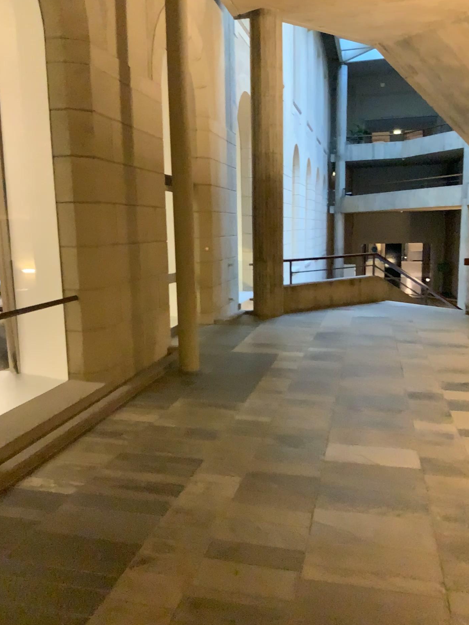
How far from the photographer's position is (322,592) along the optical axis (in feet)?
7.31

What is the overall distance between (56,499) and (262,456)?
4.27 feet

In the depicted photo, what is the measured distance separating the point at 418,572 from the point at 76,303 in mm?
3634

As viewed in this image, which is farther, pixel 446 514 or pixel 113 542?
pixel 446 514

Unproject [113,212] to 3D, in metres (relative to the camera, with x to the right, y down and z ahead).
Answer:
(-1.11, -0.92, 4.91)

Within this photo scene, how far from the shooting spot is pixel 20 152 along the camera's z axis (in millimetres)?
4598

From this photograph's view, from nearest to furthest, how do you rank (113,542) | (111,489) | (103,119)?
(113,542) → (111,489) → (103,119)

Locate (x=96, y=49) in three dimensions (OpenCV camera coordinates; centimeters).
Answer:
(-119, -227, 461)

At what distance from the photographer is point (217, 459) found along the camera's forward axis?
3.52m

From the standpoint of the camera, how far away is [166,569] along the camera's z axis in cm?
239

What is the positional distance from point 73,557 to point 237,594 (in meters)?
0.80

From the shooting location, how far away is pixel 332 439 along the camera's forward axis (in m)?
3.81

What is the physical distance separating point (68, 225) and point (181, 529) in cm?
305

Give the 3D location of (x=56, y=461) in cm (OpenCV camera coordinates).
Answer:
(-116, 97, 351)

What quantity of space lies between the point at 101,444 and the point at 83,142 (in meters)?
2.63

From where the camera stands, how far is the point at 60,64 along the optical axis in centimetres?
458

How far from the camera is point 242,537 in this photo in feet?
8.63

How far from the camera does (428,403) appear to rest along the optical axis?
444 cm

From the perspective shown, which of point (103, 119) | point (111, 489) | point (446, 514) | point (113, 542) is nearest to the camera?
point (113, 542)

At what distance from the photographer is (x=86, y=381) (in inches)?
196

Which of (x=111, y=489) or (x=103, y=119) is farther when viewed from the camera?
(x=103, y=119)

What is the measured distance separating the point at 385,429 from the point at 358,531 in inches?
55.4
